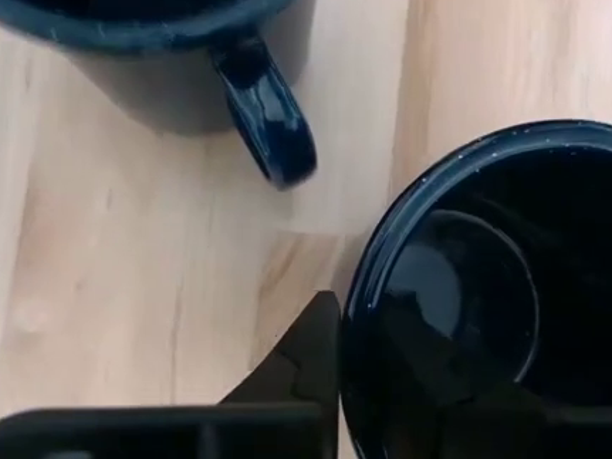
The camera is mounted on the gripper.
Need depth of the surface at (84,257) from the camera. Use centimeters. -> The camera is 17.7 centimeters from the surface at (84,257).
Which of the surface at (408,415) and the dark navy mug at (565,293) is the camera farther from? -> The dark navy mug at (565,293) sits farther back.
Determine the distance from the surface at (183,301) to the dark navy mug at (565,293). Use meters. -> About 0.135 meters.
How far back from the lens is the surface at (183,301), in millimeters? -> Somewhere near 177 millimeters.
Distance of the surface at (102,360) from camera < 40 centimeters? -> yes
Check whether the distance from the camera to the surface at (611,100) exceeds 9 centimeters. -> yes
